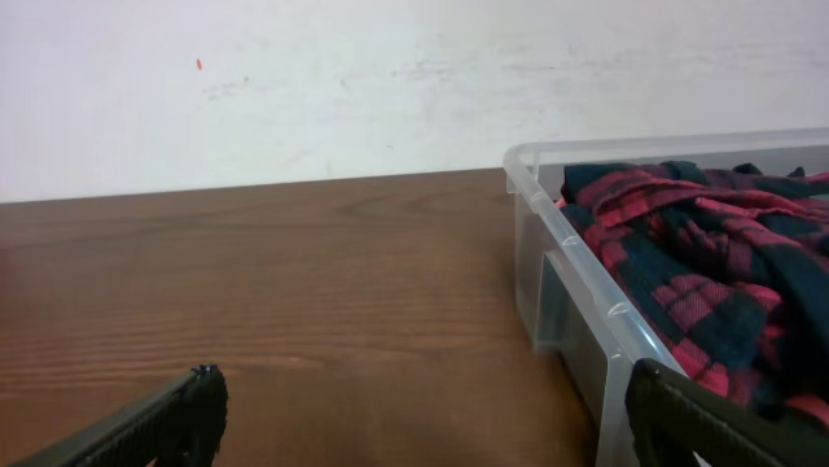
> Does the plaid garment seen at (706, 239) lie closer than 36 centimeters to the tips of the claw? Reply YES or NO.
YES
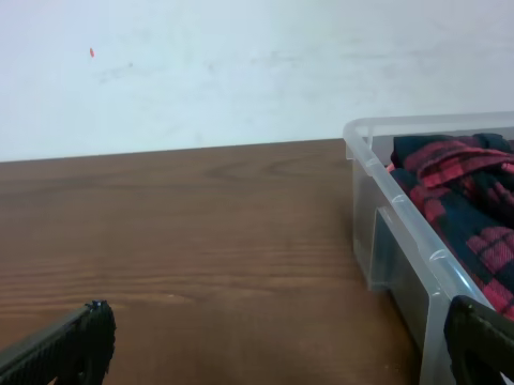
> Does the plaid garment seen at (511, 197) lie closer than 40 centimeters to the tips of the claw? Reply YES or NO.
YES
